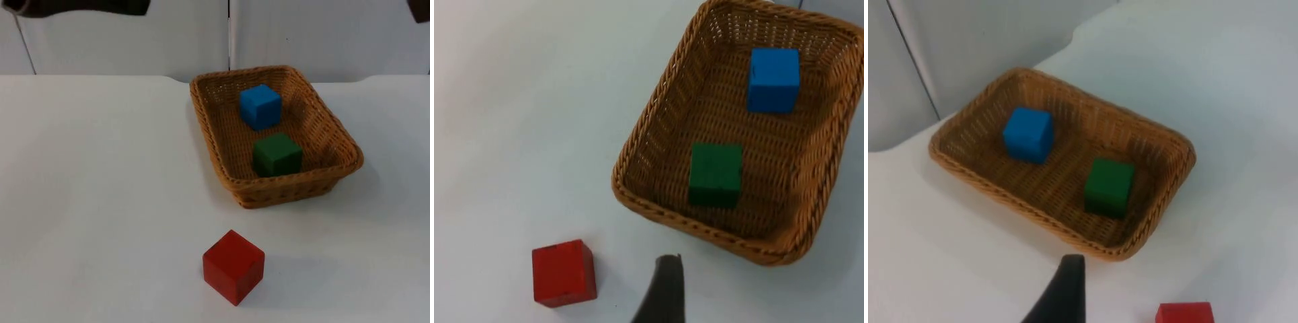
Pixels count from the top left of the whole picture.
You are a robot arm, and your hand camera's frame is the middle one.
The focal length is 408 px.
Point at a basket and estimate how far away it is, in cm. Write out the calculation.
Pixel: (649, 134)
Endpoints: (658, 83), (841, 158)
Apparent size = sqrt((841 - 658)^2 + (158 - 83)^2) = 198 px
Physical size: about 19.8 cm
Depth = focal length * physical size / apparent size = 408 * 19.8 / 198 = 40.8 cm
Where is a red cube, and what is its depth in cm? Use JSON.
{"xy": [563, 272], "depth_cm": 38.4}
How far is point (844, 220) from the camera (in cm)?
42.5
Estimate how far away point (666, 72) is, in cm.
45.2
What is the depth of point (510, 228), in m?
0.460
